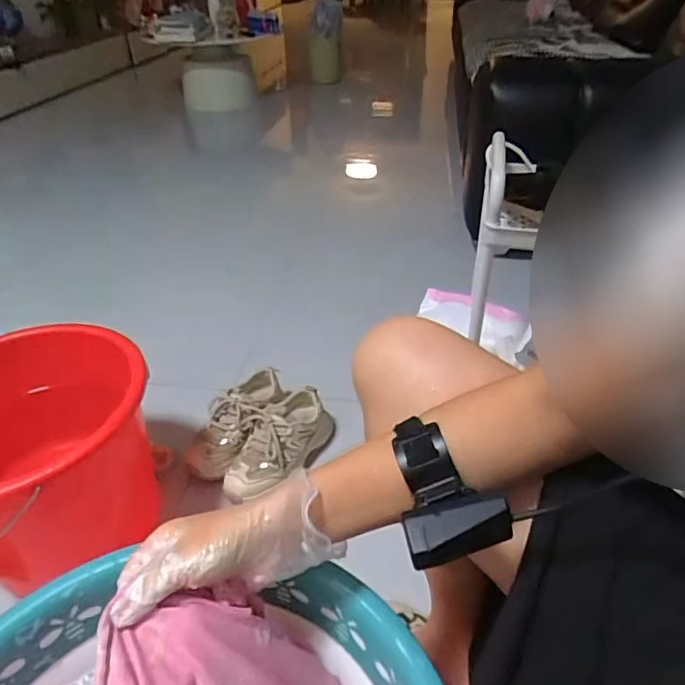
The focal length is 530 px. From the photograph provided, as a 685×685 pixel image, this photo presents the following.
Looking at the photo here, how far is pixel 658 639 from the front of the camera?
0.356m

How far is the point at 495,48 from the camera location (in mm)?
2335

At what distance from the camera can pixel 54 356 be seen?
84.5 centimetres

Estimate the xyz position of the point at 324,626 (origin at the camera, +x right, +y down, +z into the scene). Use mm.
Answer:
(-14, 229, 430)

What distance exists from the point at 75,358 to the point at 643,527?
0.816 m

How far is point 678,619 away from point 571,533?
80 mm

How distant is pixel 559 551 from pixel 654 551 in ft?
0.216

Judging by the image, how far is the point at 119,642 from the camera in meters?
0.329

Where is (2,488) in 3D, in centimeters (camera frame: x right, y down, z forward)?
(-37.8, 16.2, 59.6)

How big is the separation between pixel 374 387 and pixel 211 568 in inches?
7.76

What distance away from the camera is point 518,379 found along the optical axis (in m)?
0.372

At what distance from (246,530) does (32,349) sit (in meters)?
0.638

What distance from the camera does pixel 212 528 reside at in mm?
352

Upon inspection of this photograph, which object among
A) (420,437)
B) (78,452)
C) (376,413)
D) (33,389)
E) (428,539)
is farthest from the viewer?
(33,389)

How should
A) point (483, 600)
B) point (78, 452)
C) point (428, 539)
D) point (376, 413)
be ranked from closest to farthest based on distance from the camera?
point (428, 539), point (376, 413), point (483, 600), point (78, 452)

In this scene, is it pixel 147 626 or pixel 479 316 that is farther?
pixel 479 316

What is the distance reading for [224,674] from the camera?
0.331 meters

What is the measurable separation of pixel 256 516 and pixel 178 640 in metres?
0.084

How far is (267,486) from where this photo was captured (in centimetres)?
88.8

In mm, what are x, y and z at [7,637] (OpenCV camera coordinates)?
(-240, 211, 387)

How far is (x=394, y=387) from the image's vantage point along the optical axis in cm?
44.0

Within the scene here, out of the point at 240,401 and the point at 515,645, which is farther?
the point at 240,401

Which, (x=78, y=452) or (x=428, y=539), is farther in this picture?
(x=78, y=452)
